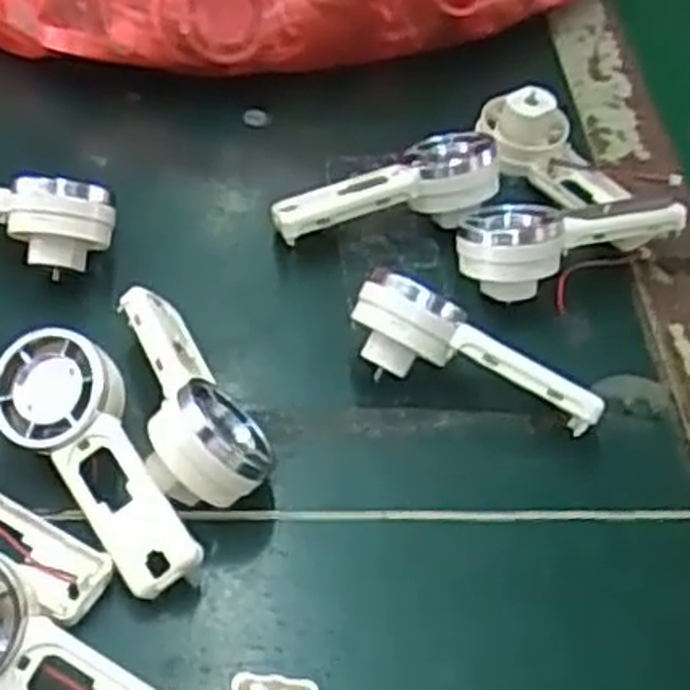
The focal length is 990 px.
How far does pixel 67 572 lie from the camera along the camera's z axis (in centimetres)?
29.8

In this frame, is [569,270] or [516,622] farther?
[569,270]

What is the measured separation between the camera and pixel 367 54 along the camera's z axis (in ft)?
1.573

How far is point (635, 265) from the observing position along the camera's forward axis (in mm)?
414

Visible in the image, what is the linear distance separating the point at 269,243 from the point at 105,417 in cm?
13.0

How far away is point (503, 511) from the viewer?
33.2 cm

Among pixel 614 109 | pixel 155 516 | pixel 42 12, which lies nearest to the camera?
pixel 155 516

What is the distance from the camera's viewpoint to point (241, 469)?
302 millimetres

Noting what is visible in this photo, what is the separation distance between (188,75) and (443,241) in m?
0.147

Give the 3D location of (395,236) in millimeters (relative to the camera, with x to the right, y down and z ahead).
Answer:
(21, -45, 417)

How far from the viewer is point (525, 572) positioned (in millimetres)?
315

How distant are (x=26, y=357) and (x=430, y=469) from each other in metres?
0.141

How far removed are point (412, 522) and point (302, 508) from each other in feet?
0.122

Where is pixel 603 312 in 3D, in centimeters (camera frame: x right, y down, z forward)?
(10.3, -1.2, 40.1)

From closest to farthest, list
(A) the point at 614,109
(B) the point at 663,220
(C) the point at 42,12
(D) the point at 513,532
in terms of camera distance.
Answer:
(D) the point at 513,532 < (B) the point at 663,220 < (C) the point at 42,12 < (A) the point at 614,109

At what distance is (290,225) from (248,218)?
0.105 ft

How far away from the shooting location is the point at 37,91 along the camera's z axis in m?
0.467

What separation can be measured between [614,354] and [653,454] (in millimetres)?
45

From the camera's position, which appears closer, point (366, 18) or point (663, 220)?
point (663, 220)

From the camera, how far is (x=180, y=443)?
0.971ft

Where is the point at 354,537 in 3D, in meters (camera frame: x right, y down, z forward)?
(0.003, 0.063, 0.322)

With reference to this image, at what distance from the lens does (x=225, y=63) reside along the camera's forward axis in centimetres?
45.5

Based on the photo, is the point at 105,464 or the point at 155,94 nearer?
the point at 105,464
